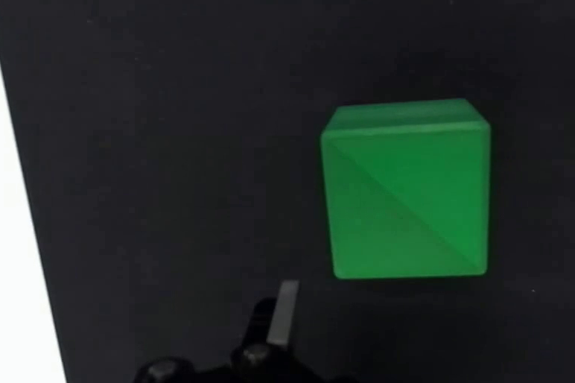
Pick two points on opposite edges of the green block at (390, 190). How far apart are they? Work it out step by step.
True size ≈ 5.0 cm
Edges: (325, 192), (489, 187)
Size in pixels = √((489 − 325)² + (192 − 187)²) = 164 px
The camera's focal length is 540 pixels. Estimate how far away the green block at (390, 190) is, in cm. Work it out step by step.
Depth = focal length × true size / size in pixels = 540 × 5.0 / 164 = 16.5 cm
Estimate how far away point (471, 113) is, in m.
0.18
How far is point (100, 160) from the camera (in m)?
0.23
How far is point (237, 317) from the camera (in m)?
0.26
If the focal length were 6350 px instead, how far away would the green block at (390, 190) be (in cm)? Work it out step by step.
Depth = focal length × true size / size in pixels = 6350 × 5.0 / 164 = 193.6 cm
